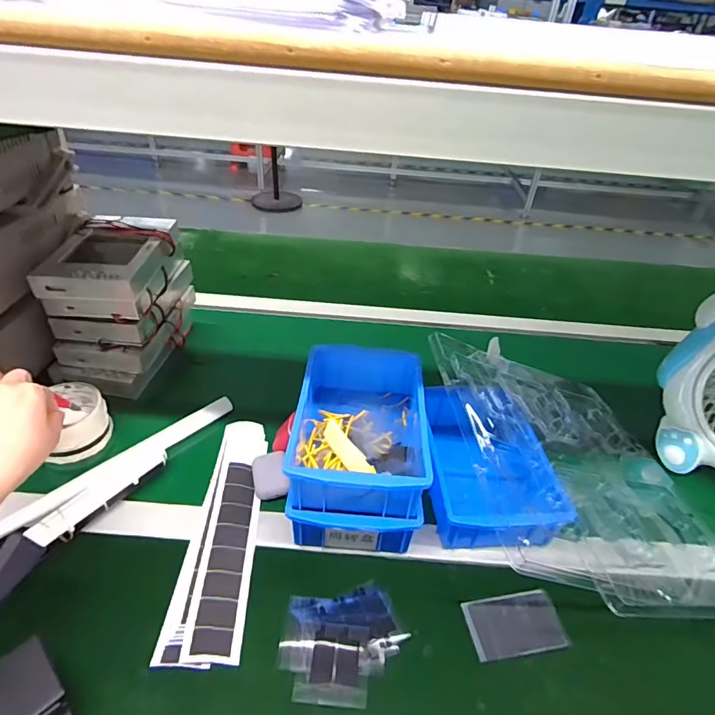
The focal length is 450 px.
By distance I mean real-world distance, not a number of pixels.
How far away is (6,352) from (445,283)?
78.8cm

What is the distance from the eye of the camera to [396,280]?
101.4 cm

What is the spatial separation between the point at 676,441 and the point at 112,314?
2.489 ft

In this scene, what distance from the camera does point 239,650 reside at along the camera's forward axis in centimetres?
39.4

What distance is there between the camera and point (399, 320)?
902 millimetres

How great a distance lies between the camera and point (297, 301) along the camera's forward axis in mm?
960

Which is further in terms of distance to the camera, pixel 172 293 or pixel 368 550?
pixel 172 293

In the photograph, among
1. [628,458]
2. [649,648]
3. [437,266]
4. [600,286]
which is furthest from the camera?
[437,266]

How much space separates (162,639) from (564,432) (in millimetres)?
499

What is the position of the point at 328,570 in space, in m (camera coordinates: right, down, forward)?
(-0.029, 0.217, 0.459)

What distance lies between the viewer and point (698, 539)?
1.698 ft

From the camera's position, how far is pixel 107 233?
65.3cm

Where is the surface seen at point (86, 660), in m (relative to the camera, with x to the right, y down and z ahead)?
(-0.227, 0.254, 0.378)

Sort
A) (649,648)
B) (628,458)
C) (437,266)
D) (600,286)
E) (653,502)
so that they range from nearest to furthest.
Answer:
(649,648) → (653,502) → (628,458) → (600,286) → (437,266)

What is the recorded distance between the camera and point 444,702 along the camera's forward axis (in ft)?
1.24

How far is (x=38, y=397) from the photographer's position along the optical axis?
425 millimetres

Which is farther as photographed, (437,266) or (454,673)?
(437,266)

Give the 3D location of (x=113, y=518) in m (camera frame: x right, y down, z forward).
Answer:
(-0.256, 0.169, 0.474)

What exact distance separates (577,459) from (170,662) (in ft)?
1.52

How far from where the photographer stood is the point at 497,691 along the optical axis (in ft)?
1.28

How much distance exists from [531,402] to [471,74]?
0.47 metres

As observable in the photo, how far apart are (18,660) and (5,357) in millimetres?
374

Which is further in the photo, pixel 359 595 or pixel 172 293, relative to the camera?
pixel 172 293
